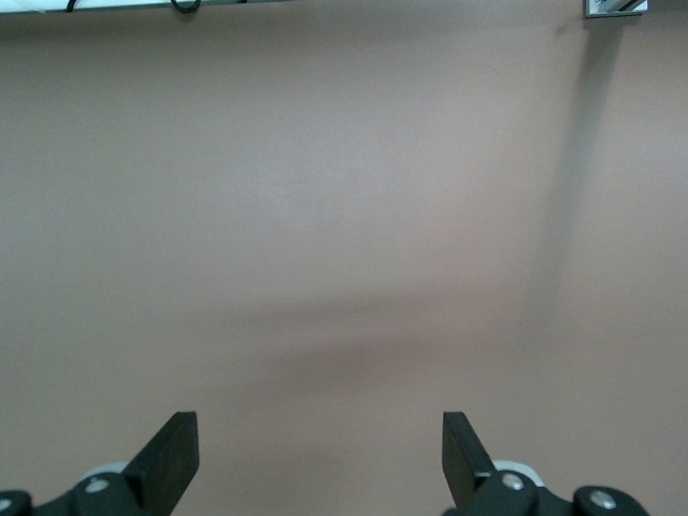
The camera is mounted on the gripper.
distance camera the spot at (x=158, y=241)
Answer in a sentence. The spot at (x=158, y=241) has a depth from the camera of 57.1 cm.
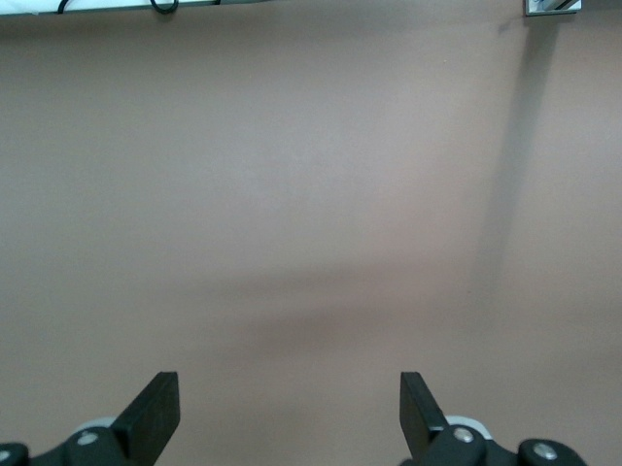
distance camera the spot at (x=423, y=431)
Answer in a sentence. The spot at (x=423, y=431) has a depth from the camera of 11.7 cm.
